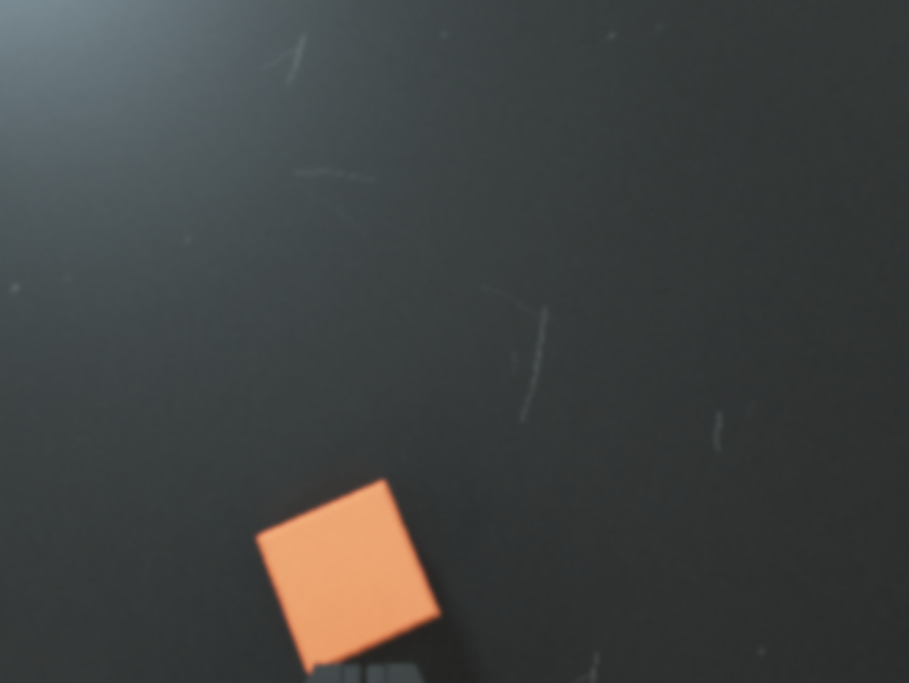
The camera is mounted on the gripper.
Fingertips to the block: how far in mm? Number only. 94
